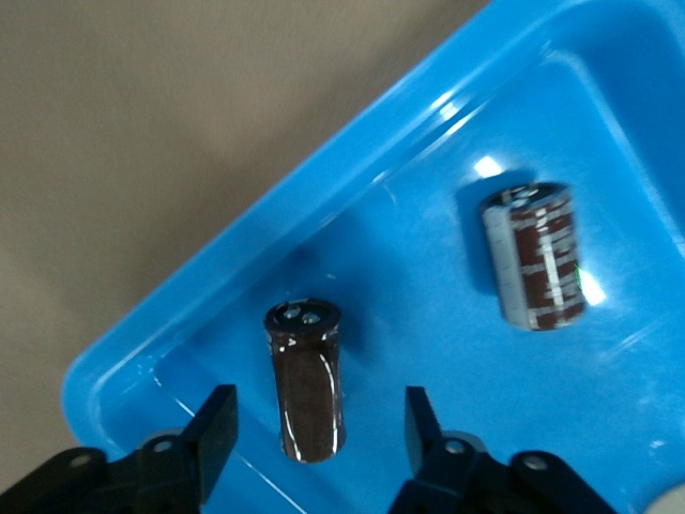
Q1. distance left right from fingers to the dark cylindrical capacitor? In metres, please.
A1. 0.004 left

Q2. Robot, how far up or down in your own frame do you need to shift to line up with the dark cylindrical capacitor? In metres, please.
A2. 0.020 up

